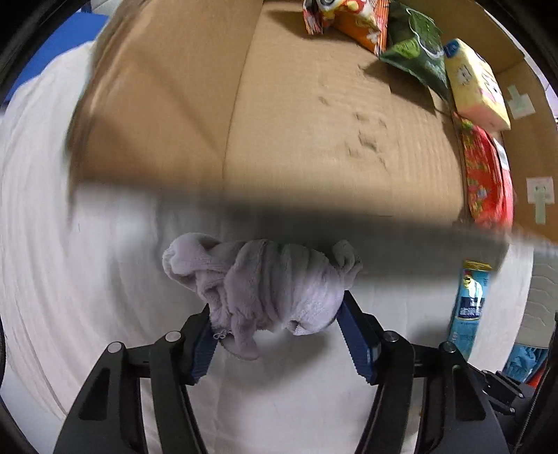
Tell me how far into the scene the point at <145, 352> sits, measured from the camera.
Roughly 64 millimeters.
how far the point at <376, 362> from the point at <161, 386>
Roughly 72 millimeters.
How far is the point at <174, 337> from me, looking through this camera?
Roughly 71 millimeters.
